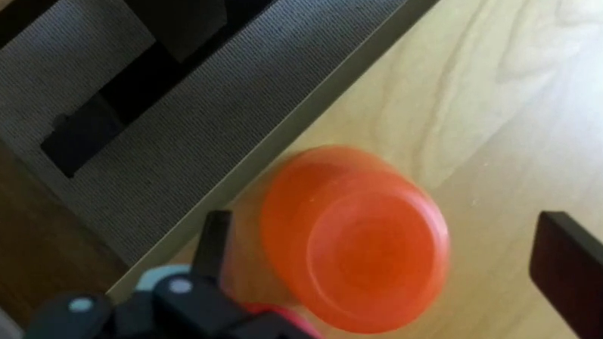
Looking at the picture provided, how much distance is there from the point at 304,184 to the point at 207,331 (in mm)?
122

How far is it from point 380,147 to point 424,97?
0.104 feet

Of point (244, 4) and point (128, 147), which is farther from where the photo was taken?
point (128, 147)

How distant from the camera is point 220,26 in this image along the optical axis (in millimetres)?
854

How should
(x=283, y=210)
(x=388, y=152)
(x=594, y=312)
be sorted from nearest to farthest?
1. (x=594, y=312)
2. (x=283, y=210)
3. (x=388, y=152)

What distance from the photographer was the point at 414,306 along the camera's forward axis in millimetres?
187

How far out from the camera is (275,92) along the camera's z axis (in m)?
1.020

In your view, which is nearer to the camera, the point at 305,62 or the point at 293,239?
the point at 293,239

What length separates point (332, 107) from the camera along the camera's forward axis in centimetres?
27.0

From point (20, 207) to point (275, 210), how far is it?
3.076 feet

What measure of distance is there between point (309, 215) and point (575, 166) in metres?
0.164

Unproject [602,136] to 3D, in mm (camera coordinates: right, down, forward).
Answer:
(148, -16, 280)

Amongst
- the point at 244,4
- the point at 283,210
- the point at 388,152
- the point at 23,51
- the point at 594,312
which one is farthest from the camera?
the point at 23,51

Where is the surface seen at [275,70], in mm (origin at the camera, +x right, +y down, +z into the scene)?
(-48, -181, 1018)

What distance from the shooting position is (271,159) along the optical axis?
0.894ft

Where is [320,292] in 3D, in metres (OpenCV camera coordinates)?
(0.006, 0.040, 0.182)

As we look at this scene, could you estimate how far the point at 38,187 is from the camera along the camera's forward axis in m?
1.010

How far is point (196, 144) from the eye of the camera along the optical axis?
1014mm

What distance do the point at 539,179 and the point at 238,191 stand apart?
14.8 cm

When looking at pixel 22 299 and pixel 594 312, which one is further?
pixel 22 299

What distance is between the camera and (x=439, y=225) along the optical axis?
189mm

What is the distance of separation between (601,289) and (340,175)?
8.6 cm

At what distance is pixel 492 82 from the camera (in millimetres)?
275
